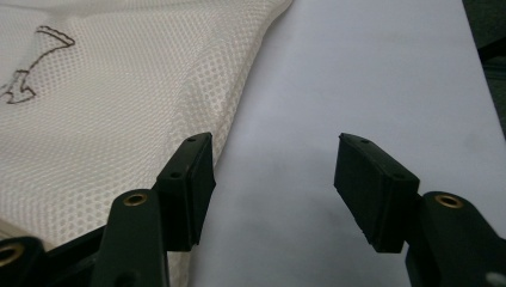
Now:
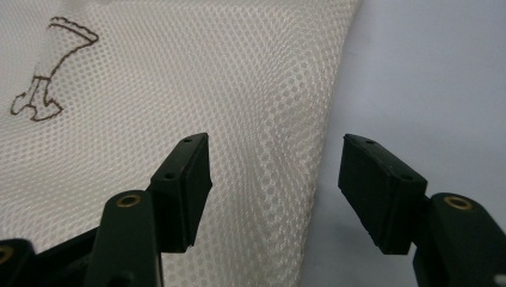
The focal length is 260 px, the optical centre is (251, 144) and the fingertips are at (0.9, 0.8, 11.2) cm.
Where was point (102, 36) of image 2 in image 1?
[77, 41]
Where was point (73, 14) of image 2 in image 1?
[55, 24]
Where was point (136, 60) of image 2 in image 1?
[103, 57]
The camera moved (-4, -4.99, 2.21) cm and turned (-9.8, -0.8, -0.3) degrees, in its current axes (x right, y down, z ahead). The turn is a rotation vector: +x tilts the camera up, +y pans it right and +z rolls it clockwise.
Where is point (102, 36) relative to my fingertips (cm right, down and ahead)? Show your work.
In image 1: (77, 41)
Lens distortion: small
Corrected for the turn = (77, 41) rotated by (9.8, 0.8, 0.3) degrees = (68, -14)
Shift in y = -14 - 36 = -50 px
Pixels from centre = -14 - 144 = -158 px
Depth = (focal length × move down - pixels from centre × move ahead) / shift = (260 × (-4.99) - (-158) × 2.21) / (-50) = (-1297.4 - (-349.18)) / (-50) = -948.22 / (-50) = 19.0 cm
Right of the camera ≈ -11.1 cm
Down from the camera ≈ -8.0 cm
From the fingertips = (right, down, depth) - fingertips = (-11.1, -8.0, 19.0) - (0.9, 0.8, 11.2) = (-12.0, -8.8, 7.8) cm
Between the fingers? no
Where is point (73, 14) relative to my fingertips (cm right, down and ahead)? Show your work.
In image 1: (55, 24)
Lens distortion: small
Corrected for the turn = (55, 24) rotated by (9.8, 0.8, 0.3) degrees = (42, -35)
Shift in y = -35 - 14 = -49 px
Pixels from centre = -35 - 144 = -179 px
Depth = (focal length × move down - pixels from centre × move ahead) / shift = (260 × (-4.99) - (-179) × 2.21) / (-49) = (-1297.4 - (-395.59)) / (-49) = -901.81 / (-49) = 18.4 cm
Right of the camera ≈ -12.8 cm
Down from the camera ≈ -9.2 cm
From the fingertips = (right, down, depth) - fingertips = (-12.8, -9.2, 18.4) - (0.9, 0.8, 11.2) = (-13.7, -10.0, 7.2) cm
Between the fingers? no
